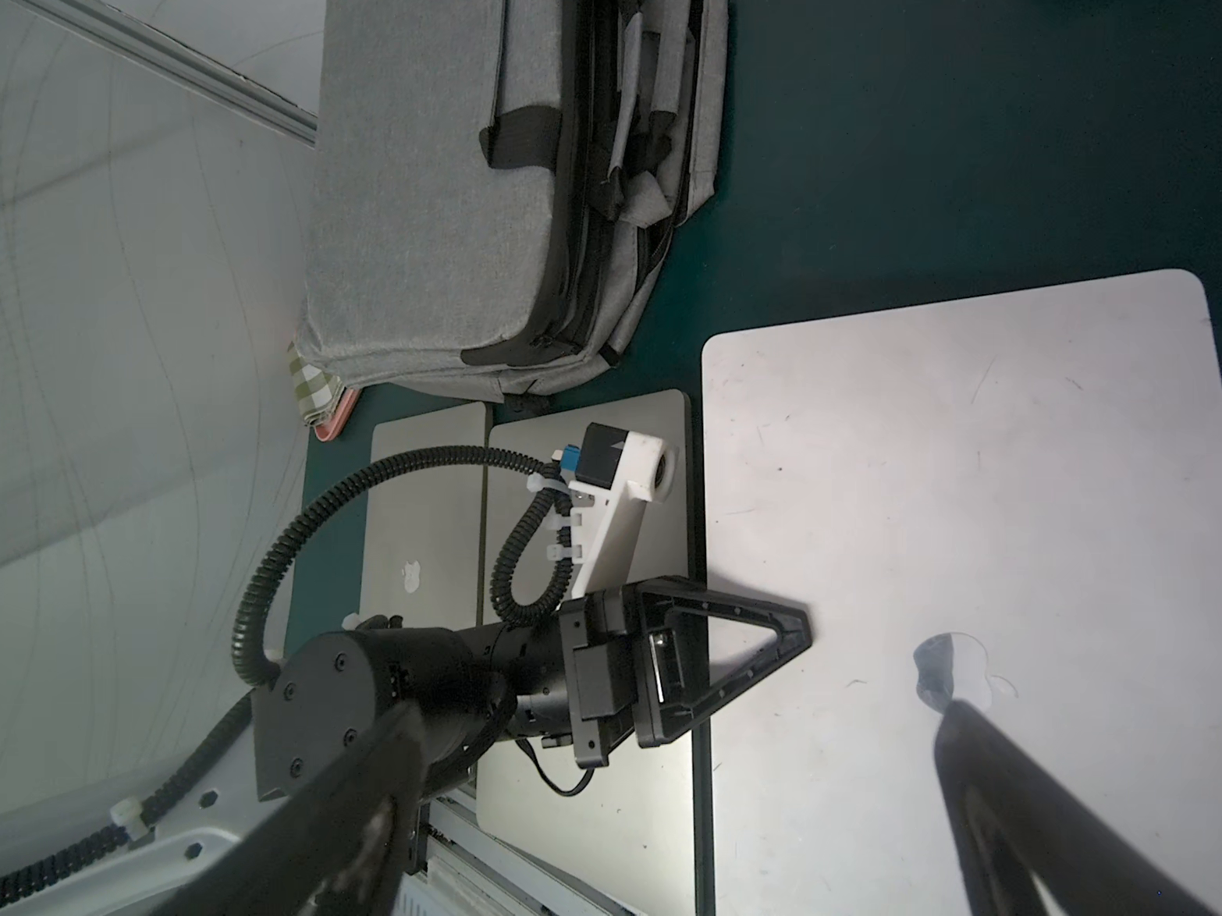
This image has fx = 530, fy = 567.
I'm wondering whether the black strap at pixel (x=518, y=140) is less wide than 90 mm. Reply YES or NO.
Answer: YES
